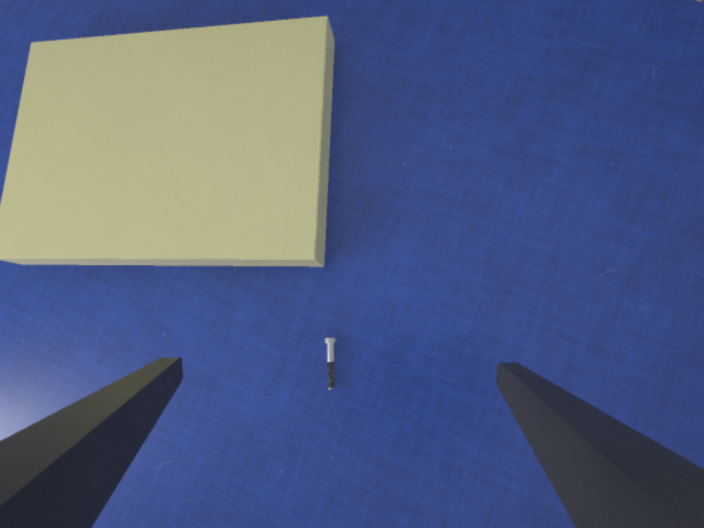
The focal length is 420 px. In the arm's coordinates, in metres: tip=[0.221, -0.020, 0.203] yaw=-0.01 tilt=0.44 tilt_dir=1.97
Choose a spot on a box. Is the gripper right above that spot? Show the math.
Box: at (174, 149)
Spot straight below the gripper: (380, 355)
Gap right in the picture ≈ -0.147 m
Gap up in the picture ≈ 0.143 m
Picture right, in the arm's axes = (cos(yaw), sin(yaw)) = (cos(-0.01), sin(-0.01)) = (1.000, -0.010)
Picture up, in the arm's axes = (-sin(yaw), cos(yaw)) = (0.010, 1.000)
Move = gap right × picture right + gap up × picture up = -0.147 × (1.000, -0.010) + 0.143 × (0.010, 1.000) = (-0.146, 0.144) m
New position = tip + move = (0.221, -0.020) + (-0.146, 0.144) = (0.075, 0.124) m
Length of the move = √((-0.146)² + 0.144²) = 0.205 m
Lined up (within 0.02 m)? 0.205 ≥ 0.02, so no
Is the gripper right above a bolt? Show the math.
Bolt: at (330, 361)
Spot straight below the gripper: (380, 355)
Gap right in the picture ≈ -0.033 m
Gap up in the picture ≈ -0.004 m
Picture right, in the arm's axes = (cos(yaw), sin(yaw)) = (cos(-0.01), sin(-0.01)) = (1.000, -0.010)
Picture up, in the arm's axes = (-sin(yaw), cos(yaw)) = (0.010, 1.000)
Move = gap right × picture right + gap up × picture up = -0.033 × (1.000, -0.010) + (-0.004) × (0.010, 1.000) = (-0.033, -0.004) m
New position = tip + move = (0.221, -0.020) + (-0.033, -0.004) = (0.188, -0.024) m
Length of the move = √((-0.033)² + (-0.004)²) = 0.033 m
Lined up (within 0.02 m)? 0.033 ≥ 0.02, so no
